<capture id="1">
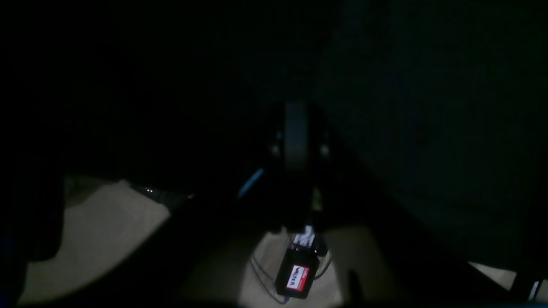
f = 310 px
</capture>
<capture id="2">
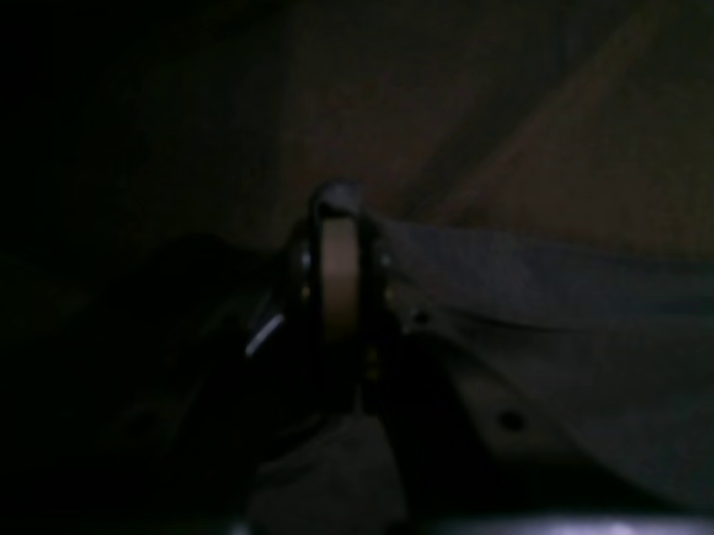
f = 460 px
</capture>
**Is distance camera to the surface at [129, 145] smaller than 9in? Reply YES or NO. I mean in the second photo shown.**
YES

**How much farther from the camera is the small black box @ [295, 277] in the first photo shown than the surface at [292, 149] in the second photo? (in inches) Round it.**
27in

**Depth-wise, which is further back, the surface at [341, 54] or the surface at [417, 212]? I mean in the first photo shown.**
The surface at [417, 212]

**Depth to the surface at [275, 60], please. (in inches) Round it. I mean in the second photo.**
8in

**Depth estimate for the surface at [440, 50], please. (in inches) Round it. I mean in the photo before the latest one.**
6in

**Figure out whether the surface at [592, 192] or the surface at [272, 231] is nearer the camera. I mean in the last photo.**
The surface at [272, 231]

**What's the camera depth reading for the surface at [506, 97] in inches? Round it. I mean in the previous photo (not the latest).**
6in

